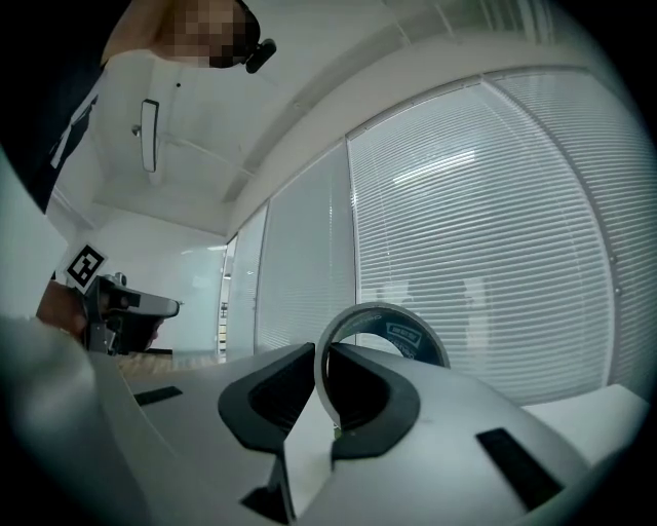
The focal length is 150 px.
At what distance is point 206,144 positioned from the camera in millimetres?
1501

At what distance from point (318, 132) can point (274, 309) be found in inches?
61.86

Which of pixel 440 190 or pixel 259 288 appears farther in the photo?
pixel 259 288

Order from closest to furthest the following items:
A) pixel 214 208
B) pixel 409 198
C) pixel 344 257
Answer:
1. pixel 409 198
2. pixel 344 257
3. pixel 214 208

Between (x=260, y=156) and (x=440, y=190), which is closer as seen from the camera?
(x=440, y=190)

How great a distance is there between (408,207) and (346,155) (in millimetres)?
610

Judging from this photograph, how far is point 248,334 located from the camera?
1.316m

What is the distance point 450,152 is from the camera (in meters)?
0.473

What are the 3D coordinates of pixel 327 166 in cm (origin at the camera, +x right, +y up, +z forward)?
(-0.8, 69.1, 100.6)

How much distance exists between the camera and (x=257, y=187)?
192.6cm

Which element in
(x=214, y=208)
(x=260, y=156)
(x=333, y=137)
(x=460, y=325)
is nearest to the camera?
(x=460, y=325)

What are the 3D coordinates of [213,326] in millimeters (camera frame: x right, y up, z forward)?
(-2030, -1098, 2239)

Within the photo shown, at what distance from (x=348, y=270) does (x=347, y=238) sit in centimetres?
16.5

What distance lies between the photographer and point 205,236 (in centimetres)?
242.2

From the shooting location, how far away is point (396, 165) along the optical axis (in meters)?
0.646

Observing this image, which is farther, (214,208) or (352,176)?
(214,208)

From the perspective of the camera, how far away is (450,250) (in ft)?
1.495

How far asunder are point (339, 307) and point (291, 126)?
87.13 inches

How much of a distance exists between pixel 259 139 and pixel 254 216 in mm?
1083

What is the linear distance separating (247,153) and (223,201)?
136.3 centimetres

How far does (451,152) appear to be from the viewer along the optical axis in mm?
470

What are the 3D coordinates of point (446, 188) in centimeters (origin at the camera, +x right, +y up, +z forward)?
(45.3, 29.1, 48.4)

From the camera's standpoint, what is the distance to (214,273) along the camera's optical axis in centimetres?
242.7
